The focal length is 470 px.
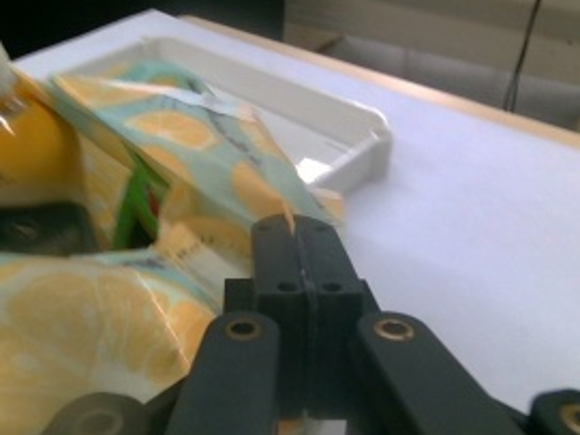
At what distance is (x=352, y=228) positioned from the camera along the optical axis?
1.052 feet

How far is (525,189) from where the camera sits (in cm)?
34.8

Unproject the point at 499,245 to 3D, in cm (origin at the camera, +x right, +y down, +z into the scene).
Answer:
(13.2, 1.8, 30.7)

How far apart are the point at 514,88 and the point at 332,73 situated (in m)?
1.13

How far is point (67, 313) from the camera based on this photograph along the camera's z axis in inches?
3.55

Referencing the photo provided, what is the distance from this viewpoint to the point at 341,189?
33.5 centimetres

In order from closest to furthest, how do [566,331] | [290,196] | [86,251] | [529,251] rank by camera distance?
[290,196], [86,251], [566,331], [529,251]

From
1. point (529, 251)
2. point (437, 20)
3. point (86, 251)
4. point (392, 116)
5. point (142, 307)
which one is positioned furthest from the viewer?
point (437, 20)

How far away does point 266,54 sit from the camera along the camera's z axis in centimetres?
55.1

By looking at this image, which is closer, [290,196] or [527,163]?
[290,196]

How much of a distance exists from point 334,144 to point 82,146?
0.24m

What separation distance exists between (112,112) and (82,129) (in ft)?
0.06

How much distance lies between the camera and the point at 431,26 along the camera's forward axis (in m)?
1.48

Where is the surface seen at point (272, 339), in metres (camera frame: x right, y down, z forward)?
(-0.003, 0.018, 0.068)

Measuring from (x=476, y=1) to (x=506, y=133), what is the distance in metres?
1.15

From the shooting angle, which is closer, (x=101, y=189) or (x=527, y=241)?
(x=101, y=189)

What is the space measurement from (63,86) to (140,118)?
37 mm

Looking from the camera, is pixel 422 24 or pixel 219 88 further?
pixel 422 24

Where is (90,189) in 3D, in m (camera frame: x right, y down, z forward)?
(-0.085, -0.012, 0.191)

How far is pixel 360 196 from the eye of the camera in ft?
1.14

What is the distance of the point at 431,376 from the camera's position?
6.3 centimetres

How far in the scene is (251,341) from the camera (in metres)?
0.07

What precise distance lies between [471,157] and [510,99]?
122.4 cm
